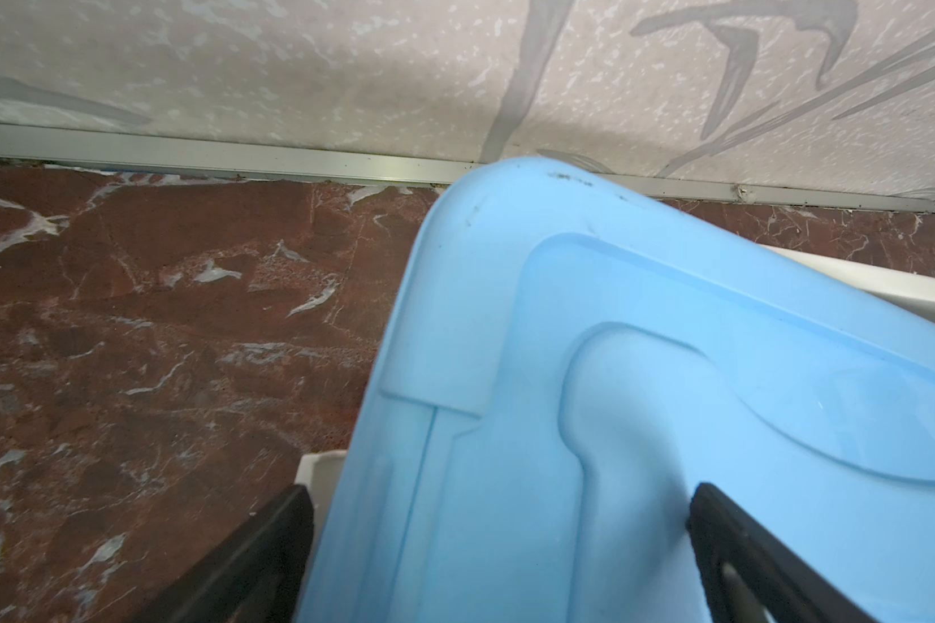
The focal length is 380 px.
Tell me which way, left or right, the TCP should go for the blue lid located at column 614, row 358. right
Seen from my wrist camera, is the blue lid located at column 614, row 358 above or below my line, and how far (centimeters)? Use signs: + is up. 2.9
From the camera, how far is the blue lid located at column 614, row 358 (centimeters)? 9.8
